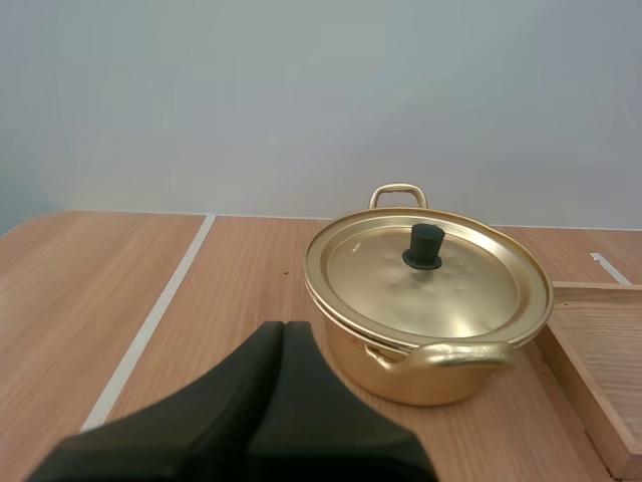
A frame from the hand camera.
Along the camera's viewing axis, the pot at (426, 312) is 23.7 centimeters out.
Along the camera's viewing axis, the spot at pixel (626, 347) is 30.1 centimeters out.
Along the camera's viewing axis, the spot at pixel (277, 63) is 39.2 centimeters out.
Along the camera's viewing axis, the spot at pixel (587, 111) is 40.8 centimeters out.
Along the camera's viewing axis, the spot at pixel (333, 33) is 37.5 centimeters out.
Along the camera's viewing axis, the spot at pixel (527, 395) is 27.1 centimeters out.
